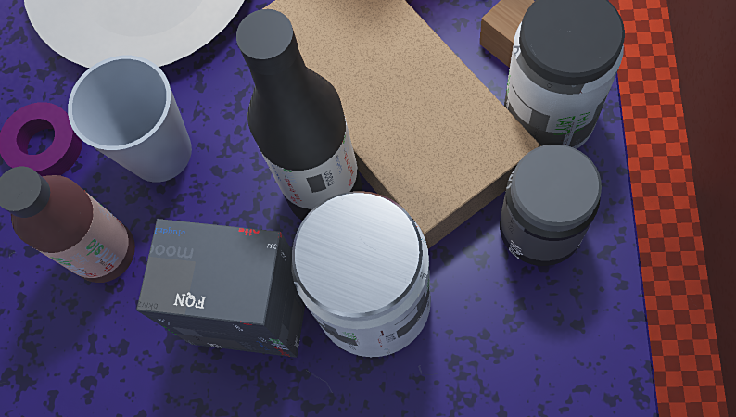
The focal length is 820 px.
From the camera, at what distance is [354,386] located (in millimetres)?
594

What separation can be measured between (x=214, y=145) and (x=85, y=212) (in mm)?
142

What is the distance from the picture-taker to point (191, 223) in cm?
51.7

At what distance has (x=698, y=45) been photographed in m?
1.305

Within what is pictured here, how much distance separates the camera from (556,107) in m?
0.558

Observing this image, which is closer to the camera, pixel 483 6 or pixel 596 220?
pixel 596 220

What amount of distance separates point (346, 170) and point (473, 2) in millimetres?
218

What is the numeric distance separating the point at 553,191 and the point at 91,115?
1.116 ft

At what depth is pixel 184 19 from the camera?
70.6 cm

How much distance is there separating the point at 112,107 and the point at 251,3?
0.159m

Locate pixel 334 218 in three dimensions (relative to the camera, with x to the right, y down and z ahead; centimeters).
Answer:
(-2.1, 0.6, 50.0)

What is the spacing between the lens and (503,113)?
0.608 meters

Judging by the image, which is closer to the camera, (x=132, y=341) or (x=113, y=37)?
(x=132, y=341)

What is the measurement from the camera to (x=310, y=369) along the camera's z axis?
1.972ft

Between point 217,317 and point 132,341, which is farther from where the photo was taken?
point 132,341

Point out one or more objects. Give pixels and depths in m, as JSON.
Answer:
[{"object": "cup", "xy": [129, 114], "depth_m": 0.650}, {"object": "jar", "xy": [564, 66], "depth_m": 0.523}, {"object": "bottle", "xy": [66, 223], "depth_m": 0.542}]

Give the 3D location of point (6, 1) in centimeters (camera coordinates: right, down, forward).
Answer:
(-32.2, -18.4, 73.3)

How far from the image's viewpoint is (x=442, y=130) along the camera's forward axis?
1.993ft
